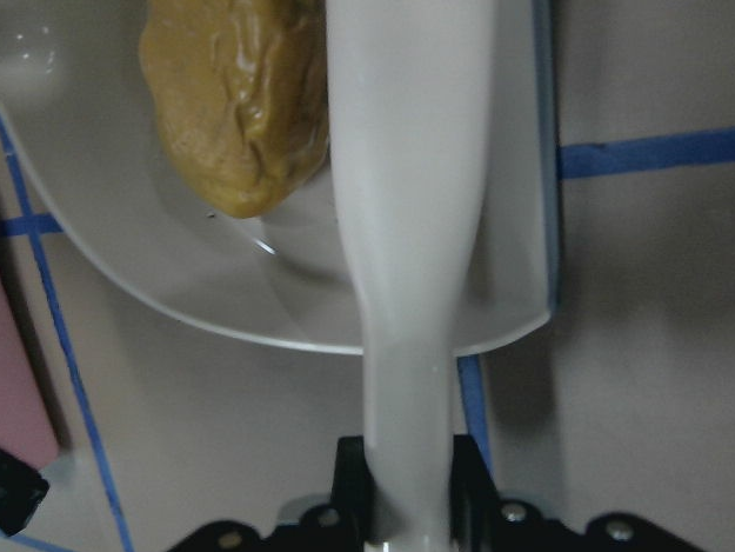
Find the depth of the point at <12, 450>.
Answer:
Roughly 32.0 centimetres.
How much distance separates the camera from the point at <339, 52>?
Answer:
Roughly 12.4 centimetres.
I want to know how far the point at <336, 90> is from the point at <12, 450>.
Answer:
Roughly 31.5 centimetres.
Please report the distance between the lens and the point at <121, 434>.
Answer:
Roughly 31.9 centimetres.
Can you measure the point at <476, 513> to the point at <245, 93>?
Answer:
Roughly 12.6 centimetres.
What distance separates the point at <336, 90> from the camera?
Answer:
Roughly 12.7 centimetres.
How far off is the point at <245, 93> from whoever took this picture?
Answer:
Roughly 15.7 centimetres.
